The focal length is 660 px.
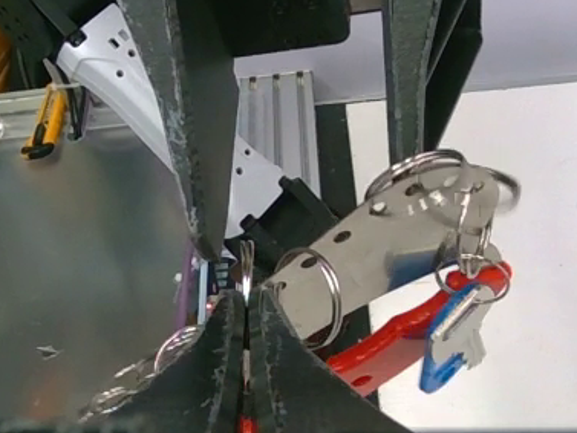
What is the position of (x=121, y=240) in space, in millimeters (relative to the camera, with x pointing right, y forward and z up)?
(-181, 705, -27)

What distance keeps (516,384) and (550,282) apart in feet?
0.36

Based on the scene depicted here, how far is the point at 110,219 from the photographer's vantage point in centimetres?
72.4

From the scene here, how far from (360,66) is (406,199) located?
664 mm

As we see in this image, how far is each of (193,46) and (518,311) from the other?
511 millimetres

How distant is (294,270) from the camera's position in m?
0.17

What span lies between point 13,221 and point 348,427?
73.4 centimetres

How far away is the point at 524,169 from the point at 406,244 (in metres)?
0.59

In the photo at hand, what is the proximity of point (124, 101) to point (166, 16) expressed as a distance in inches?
13.97

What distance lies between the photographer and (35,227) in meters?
0.73

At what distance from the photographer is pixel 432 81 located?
19.2cm

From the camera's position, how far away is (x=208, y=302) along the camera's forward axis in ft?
2.12

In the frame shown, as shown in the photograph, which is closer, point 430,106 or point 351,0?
point 430,106

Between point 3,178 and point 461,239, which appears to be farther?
point 3,178

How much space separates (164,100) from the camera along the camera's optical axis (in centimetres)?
17.3

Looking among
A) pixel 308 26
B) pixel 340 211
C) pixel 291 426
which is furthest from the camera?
pixel 340 211

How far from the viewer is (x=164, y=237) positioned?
2.302 ft

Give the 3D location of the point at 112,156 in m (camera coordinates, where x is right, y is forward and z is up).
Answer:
(-0.211, 0.780, 0.071)

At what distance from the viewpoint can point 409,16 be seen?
0.16m

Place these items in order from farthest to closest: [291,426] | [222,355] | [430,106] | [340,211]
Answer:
[340,211]
[430,106]
[222,355]
[291,426]

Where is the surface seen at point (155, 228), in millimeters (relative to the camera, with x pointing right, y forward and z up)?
(-145, 710, -13)

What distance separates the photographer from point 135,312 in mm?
650

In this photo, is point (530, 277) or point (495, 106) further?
point (495, 106)
